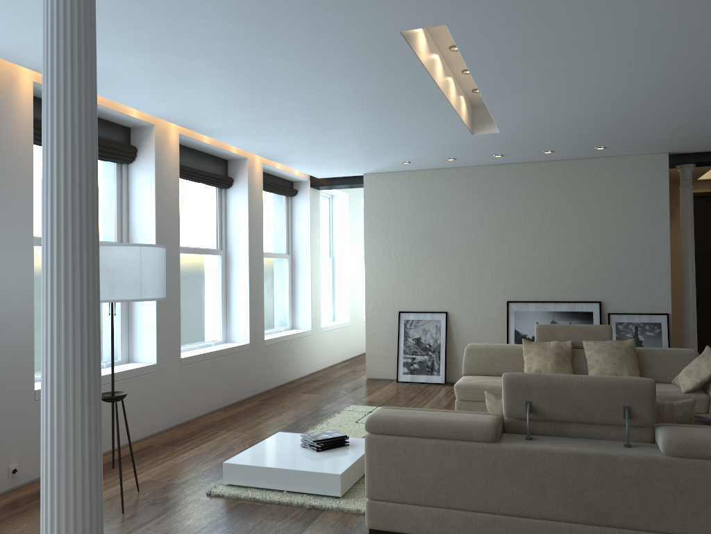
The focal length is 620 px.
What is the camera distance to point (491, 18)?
3599 mm

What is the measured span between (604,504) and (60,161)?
115 inches

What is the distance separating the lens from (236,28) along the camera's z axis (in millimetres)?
3692

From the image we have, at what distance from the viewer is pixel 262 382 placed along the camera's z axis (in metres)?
8.01

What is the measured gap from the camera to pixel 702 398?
18.4 ft

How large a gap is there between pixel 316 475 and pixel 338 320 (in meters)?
7.18

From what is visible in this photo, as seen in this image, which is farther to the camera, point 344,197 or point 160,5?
point 344,197

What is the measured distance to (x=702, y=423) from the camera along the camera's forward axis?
4.65 meters

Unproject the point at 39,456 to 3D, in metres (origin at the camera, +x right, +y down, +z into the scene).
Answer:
(-2.39, 1.43, 4.65)

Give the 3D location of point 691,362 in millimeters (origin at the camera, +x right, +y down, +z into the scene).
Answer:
(3233, 917, 5917)

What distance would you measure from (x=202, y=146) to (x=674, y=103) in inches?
190

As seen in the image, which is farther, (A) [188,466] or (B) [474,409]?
(B) [474,409]

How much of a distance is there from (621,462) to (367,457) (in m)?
1.35

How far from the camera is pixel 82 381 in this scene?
1.89 meters

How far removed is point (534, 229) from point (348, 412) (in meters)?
3.58

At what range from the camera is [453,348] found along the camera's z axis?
856 cm

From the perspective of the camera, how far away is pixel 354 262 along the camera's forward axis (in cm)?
1153

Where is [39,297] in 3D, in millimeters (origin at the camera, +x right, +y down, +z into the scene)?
(-2609, 255, 5092)

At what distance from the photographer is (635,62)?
14.4ft

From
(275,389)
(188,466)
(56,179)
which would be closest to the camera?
(56,179)

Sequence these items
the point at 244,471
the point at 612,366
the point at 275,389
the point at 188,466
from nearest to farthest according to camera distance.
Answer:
the point at 244,471 < the point at 188,466 < the point at 612,366 < the point at 275,389

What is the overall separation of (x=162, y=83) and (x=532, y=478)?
12.4 ft

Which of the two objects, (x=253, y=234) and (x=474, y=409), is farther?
(x=253, y=234)
